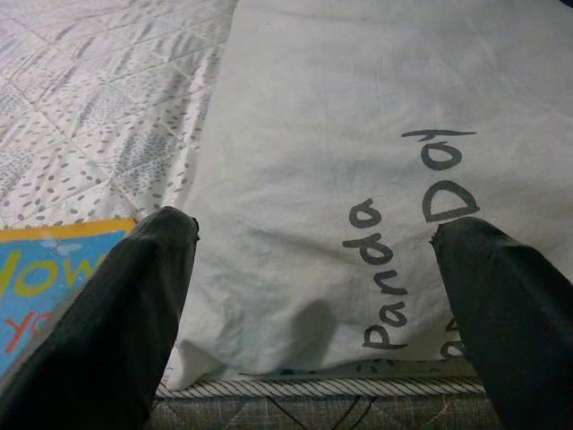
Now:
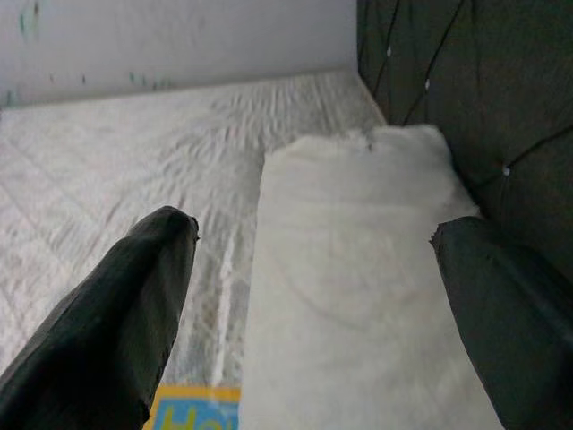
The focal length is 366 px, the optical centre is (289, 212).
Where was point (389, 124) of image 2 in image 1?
out of view
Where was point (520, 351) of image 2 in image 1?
on the gripper
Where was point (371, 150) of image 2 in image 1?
out of view
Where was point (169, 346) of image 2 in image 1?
on the gripper
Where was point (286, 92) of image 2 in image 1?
out of view
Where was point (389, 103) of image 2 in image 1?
out of view
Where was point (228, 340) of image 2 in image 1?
[194, 140]
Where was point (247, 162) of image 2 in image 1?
[229, 1]
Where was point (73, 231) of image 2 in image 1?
[13, 46]
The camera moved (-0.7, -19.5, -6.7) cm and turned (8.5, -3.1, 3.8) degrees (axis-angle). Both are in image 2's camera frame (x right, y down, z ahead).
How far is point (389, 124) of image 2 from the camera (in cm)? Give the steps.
Same point in image 1: out of view, so can't triangulate
Estimated depth ≈ 92.5 cm
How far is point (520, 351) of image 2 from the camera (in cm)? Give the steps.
Same point in image 1: it moves with the camera, so can't triangulate
Estimated depth ≈ 6.9 cm
